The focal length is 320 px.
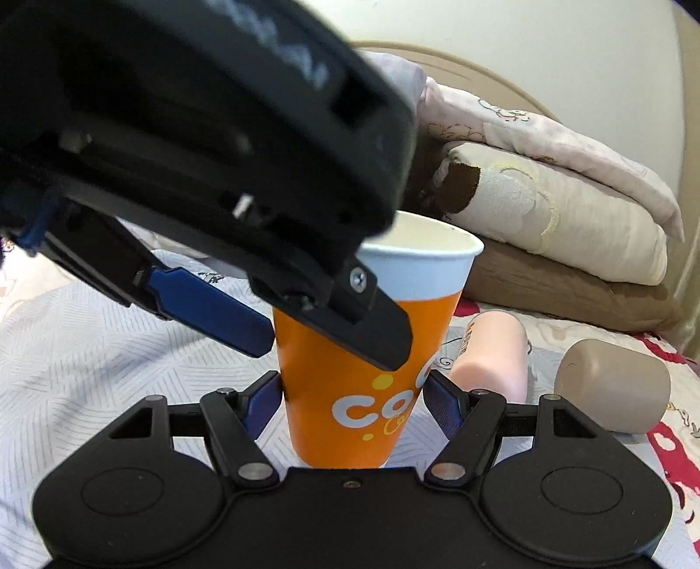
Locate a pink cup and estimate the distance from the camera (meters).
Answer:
(492, 355), 0.200 meters

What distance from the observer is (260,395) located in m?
0.108

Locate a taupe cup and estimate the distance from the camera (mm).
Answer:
(613, 385), 189 mm

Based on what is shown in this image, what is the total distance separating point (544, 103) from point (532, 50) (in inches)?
6.48

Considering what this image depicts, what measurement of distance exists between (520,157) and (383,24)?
0.603 m

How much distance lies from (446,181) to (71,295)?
507mm

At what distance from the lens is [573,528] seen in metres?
0.035

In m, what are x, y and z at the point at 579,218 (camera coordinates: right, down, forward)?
(0.352, -0.129, 0.401)

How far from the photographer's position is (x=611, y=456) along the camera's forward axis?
5.0cm

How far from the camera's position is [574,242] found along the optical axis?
41.7cm

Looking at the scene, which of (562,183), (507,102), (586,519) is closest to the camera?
(586,519)

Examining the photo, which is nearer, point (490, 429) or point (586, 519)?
point (586, 519)

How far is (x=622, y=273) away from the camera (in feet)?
1.389

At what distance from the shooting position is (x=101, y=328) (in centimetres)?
23.3

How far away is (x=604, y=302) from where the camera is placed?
17.20 inches

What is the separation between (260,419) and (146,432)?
42 mm

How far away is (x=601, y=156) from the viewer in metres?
0.404

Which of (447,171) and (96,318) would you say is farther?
(447,171)

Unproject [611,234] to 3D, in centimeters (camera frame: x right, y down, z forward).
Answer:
(42.7, -11.1, 39.9)
